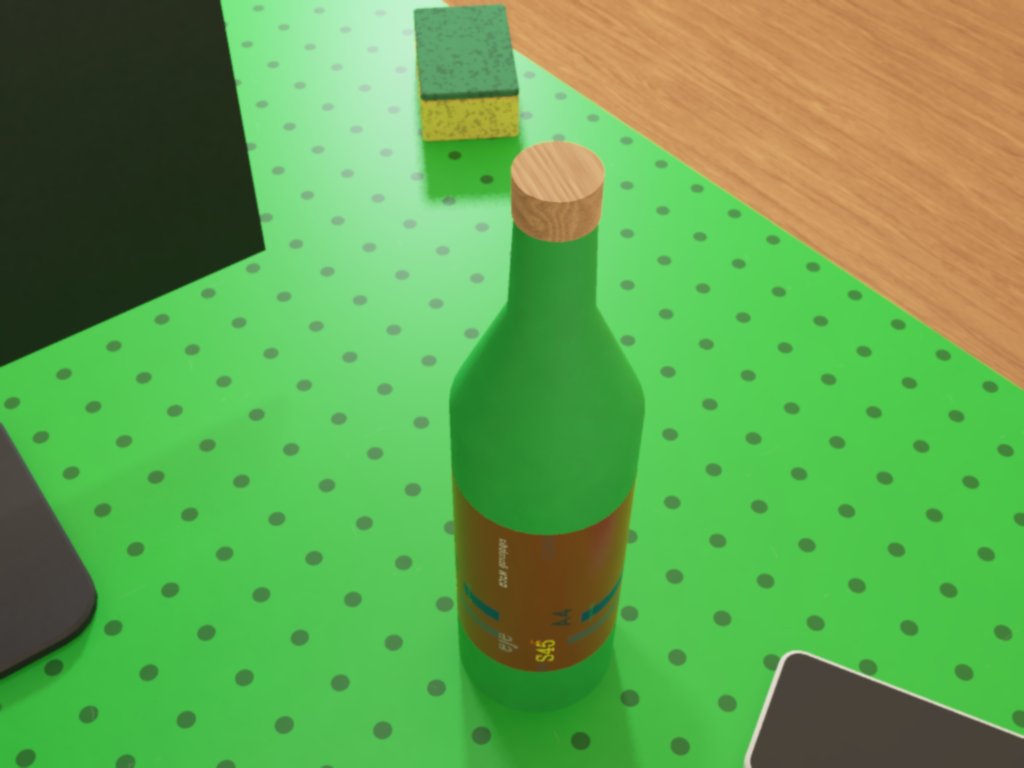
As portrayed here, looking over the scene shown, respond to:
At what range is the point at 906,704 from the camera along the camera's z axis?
62.2cm

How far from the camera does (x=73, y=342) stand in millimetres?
777

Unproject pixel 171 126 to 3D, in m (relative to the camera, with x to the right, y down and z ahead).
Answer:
(-0.151, -0.114, 0.584)

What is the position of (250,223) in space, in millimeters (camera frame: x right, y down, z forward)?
(-129, -79, 650)

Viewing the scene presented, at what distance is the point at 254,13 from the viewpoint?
997 millimetres

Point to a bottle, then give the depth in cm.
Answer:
[544, 453], 48.0 cm

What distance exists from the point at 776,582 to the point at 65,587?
359mm

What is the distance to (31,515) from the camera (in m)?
0.685

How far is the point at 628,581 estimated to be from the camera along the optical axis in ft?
2.211

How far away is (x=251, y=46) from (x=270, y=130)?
101mm

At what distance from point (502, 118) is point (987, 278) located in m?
1.085

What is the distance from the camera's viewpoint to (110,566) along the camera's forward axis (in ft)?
2.220

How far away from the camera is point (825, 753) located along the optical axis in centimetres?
60.5

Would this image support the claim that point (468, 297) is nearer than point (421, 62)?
Yes

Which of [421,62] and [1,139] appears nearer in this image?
[1,139]

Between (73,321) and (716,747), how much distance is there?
363 millimetres

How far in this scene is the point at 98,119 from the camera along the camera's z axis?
1.836 feet

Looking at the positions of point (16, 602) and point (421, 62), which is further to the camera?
point (421, 62)
